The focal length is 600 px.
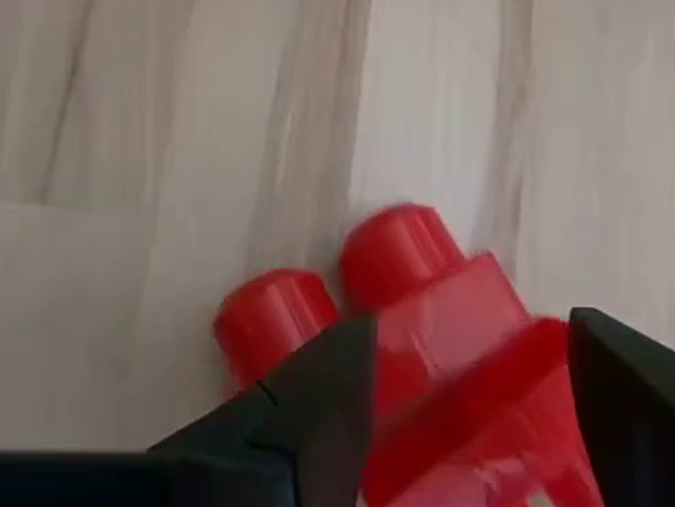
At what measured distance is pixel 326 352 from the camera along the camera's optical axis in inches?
3.43

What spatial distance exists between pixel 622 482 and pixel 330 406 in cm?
4.4

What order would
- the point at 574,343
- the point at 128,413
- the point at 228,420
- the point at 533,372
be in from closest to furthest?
the point at 228,420
the point at 574,343
the point at 533,372
the point at 128,413

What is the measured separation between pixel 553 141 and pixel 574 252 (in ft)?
0.10

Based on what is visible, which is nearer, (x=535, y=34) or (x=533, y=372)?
(x=533, y=372)

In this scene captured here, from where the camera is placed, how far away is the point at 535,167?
0.16 metres

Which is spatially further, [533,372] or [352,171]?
[352,171]

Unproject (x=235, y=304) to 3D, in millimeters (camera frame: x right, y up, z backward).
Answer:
(-21, -11, -131)

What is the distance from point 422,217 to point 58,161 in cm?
9.1

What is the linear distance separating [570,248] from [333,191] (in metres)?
0.07

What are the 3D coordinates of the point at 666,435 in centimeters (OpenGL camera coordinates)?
(3.9, -2.2, -6.8)

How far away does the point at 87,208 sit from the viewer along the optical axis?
0.16 m

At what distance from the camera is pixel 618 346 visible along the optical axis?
0.272ft

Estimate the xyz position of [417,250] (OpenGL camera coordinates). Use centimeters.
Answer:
(1.8, 0.1, -13.0)

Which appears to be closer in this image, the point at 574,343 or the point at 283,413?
the point at 283,413

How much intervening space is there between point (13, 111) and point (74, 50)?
0.83 inches

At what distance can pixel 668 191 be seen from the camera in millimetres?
163

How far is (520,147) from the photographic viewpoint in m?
0.16

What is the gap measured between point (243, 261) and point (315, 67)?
0.182 feet

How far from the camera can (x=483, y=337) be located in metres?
0.12

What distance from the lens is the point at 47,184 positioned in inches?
6.13

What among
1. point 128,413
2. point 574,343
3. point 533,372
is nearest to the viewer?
point 574,343

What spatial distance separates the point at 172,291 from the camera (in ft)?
0.51
